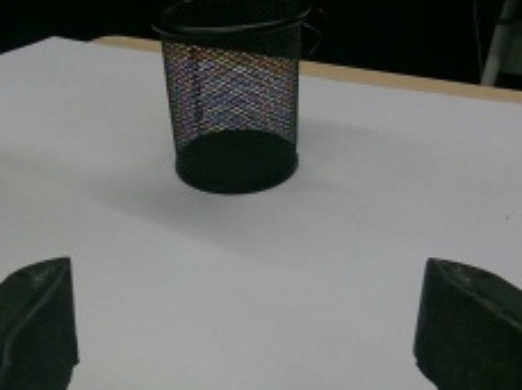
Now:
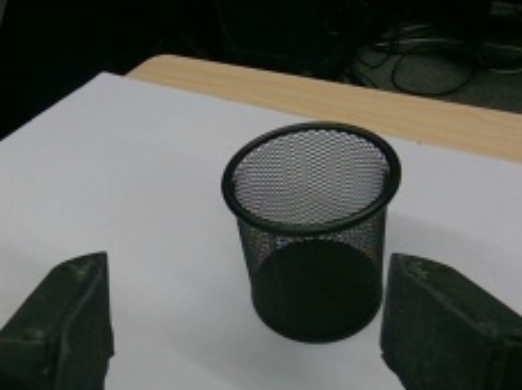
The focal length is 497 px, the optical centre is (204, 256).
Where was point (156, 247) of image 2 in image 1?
[88, 140]
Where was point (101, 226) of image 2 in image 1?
[35, 128]
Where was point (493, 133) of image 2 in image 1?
[404, 87]
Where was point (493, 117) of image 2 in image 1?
[405, 78]
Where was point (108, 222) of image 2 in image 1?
[43, 125]
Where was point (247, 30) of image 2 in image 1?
hidden
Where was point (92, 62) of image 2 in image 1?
hidden
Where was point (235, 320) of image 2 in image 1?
[159, 183]
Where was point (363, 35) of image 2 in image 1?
hidden
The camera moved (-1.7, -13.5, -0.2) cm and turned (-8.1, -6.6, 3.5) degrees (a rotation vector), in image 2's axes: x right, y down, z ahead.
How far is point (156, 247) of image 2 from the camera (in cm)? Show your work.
Same point in image 1: (88, 140)
Lens distortion: small
Corrected for the turn = (88, 140) rotated by (8.1, 6.6, -3.5) degrees = (134, 72)
Parallax in y = 72 - 247 = -175 px
Pixels from centre = 72 - 256 = -184 px
Depth = (focal length × move down - pixels from centre × move ahead) / parallax = (497 × (-13.5) - (-184) × (-0.2)) / (-175) = (-6709.5 - 36.8) / (-175) = -6746.3 / (-175) = 38.6 cm
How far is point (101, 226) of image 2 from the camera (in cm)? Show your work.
Same point in image 1: (35, 128)
Lens distortion: small
Corrected for the turn = (35, 128) rotated by (8.1, 6.6, -3.5) degrees = (81, 65)
Parallax in y = 65 - 226 = -161 px
Pixels from centre = 65 - 256 = -191 px
Depth = (focal length × move down - pixels from centre × move ahead) / parallax = (497 × (-13.5) - (-191) × (-0.2)) / (-161) = (-6709.5 - 38.2) / (-161) = -6747.7 / (-161) = 41.9 cm
